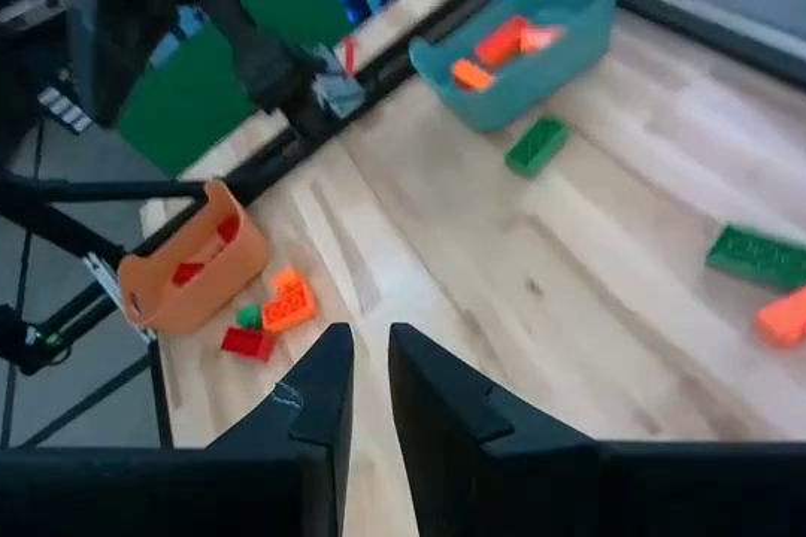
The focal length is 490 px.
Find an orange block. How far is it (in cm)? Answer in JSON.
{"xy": [785, 318], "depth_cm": 32.6}
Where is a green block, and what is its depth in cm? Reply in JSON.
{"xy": [539, 143], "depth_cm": 50.0}
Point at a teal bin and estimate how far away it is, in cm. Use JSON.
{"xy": [533, 75], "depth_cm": 51.1}
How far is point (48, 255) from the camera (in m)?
2.937
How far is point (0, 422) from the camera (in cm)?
233.4
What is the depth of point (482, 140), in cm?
56.7
